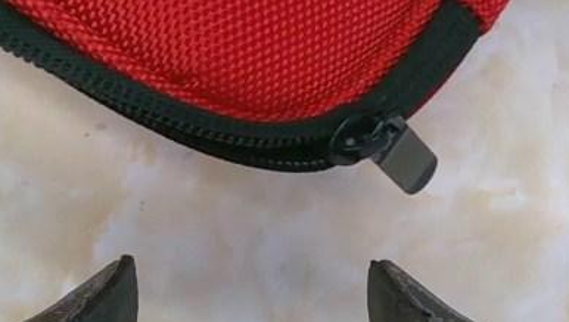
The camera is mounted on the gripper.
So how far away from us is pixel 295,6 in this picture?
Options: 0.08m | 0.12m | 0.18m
0.12m
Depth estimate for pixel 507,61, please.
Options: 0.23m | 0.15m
0.23m
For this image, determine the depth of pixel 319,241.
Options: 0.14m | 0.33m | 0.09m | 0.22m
0.22m
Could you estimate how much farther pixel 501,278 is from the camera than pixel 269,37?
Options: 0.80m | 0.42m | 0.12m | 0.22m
0.12m
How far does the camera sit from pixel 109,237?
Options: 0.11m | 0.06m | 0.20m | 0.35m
0.20m
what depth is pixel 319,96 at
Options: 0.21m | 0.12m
0.12m
